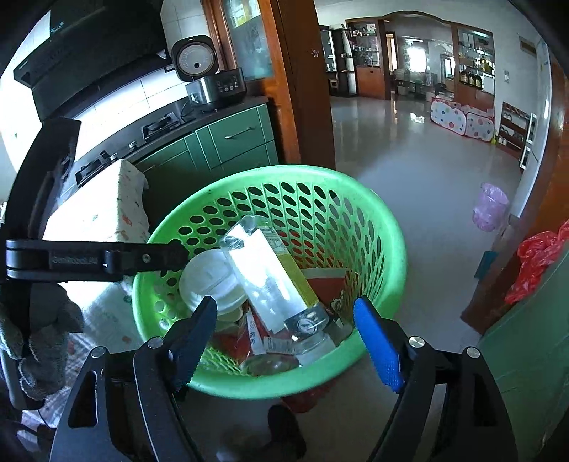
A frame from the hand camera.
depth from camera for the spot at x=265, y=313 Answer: 21cm
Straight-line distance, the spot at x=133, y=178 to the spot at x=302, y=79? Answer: 86cm
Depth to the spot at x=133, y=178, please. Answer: 57cm
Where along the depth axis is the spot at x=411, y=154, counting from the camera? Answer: 178cm
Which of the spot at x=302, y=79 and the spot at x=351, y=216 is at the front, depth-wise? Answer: the spot at x=351, y=216
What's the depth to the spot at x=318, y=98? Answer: 94cm
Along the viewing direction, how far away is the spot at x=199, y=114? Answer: 90cm
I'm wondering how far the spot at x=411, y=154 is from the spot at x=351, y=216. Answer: 212cm
